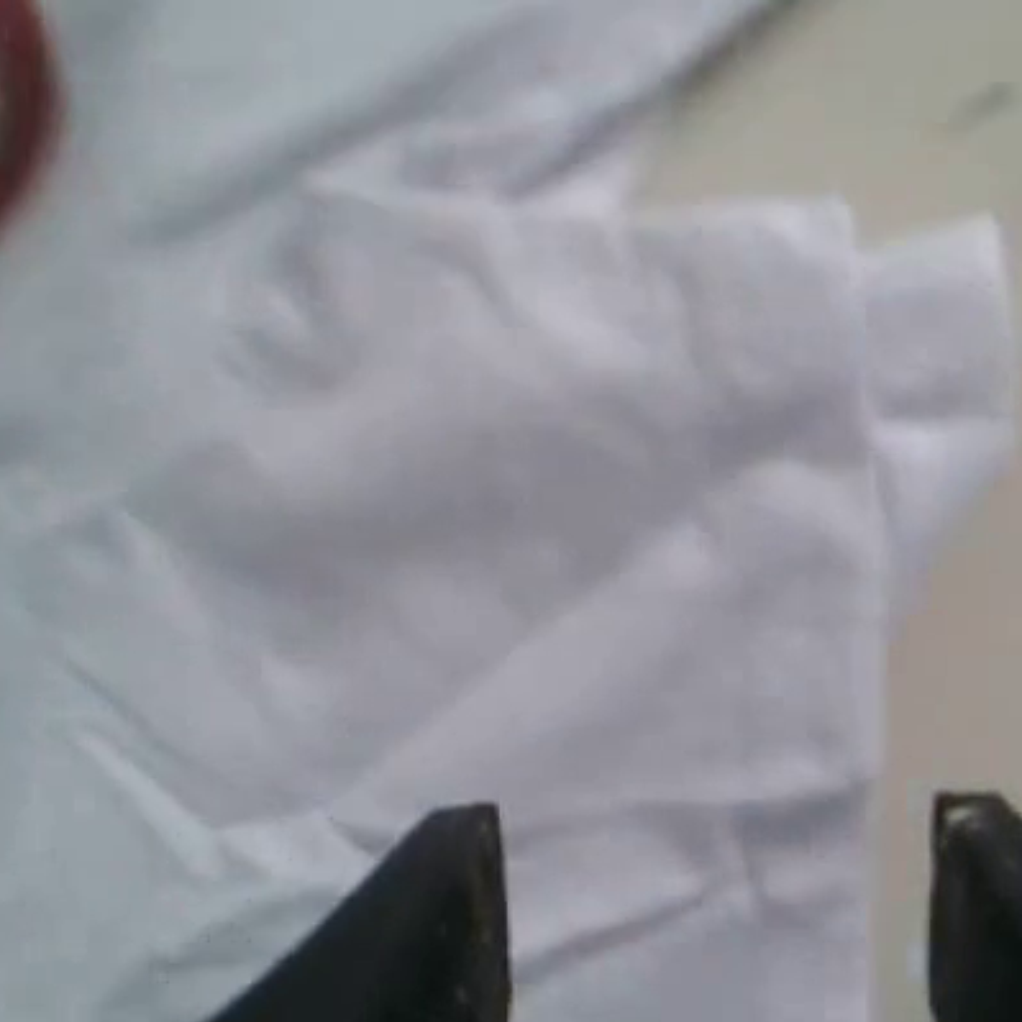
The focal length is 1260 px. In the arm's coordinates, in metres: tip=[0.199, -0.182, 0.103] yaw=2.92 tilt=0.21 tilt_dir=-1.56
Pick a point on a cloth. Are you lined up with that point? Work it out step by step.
Cloth: pixel (352, 480)
Spot straight below the gripper: (734, 632)
Offset right in the picture ~ -0.073 m
Offset up in the picture ~ 0.027 m
Picture right, in the arm's axes = (cos(yaw), sin(yaw)) = (cos(2.92), sin(2.92)) = (-0.976, 0.220)
Picture up, in the arm's axes = (-sin(yaw), cos(yaw)) = (-0.220, -0.976)
Move = offset right * picture right + offset up * picture up = -0.073 * (-0.976, 0.220) + 0.027 * (-0.220, -0.976) = (0.065, -0.042) m
New position = tip + move = (0.199, -0.182) + (0.065, -0.042) = (0.264, -0.224) m
Distance to move = sqrt(0.065**2 + (-0.042)**2) = 0.077 m
Lined up (within 0.02 m)? 0.077 >= 0.02, so no
